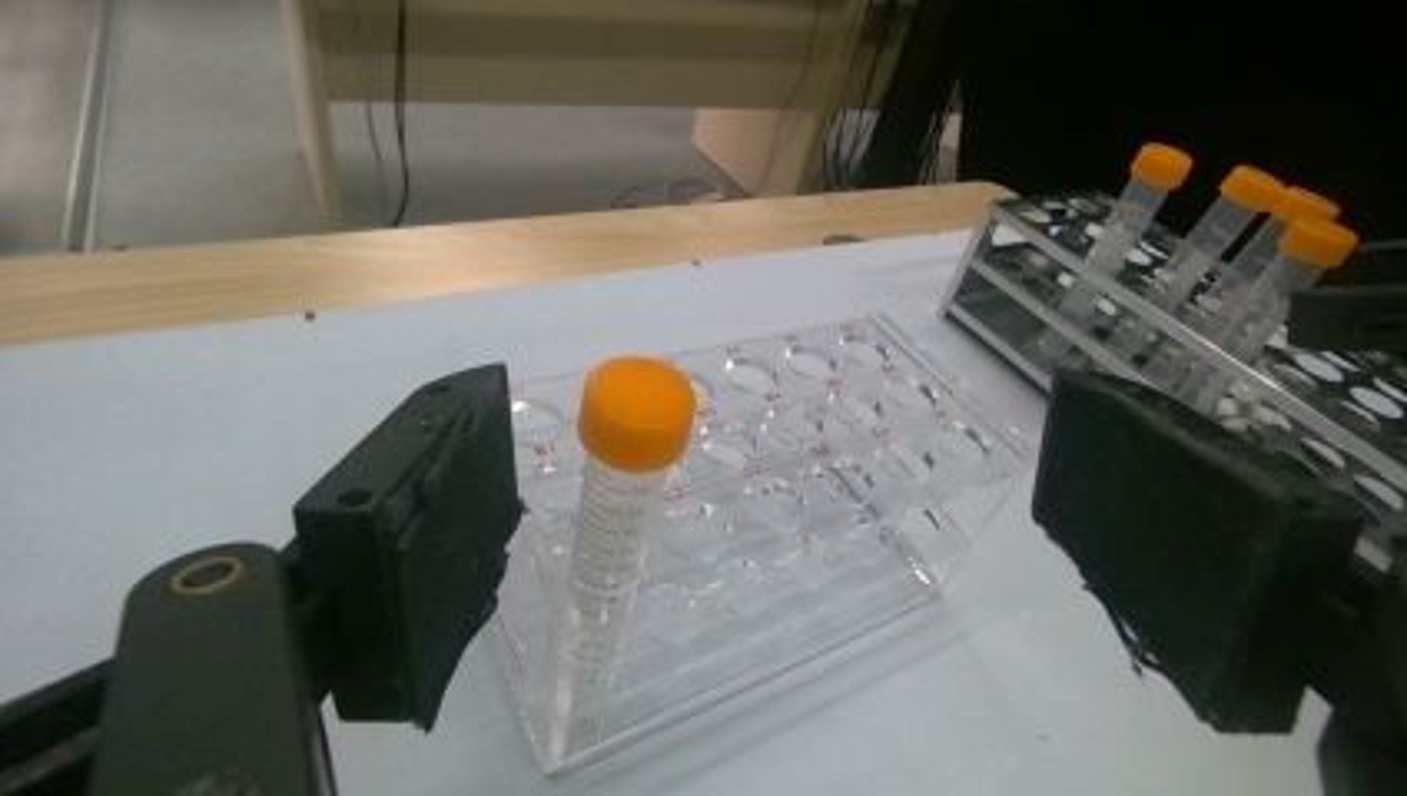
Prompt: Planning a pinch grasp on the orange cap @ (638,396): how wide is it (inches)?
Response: 0.8

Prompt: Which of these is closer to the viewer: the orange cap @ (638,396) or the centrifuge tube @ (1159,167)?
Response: orange cap

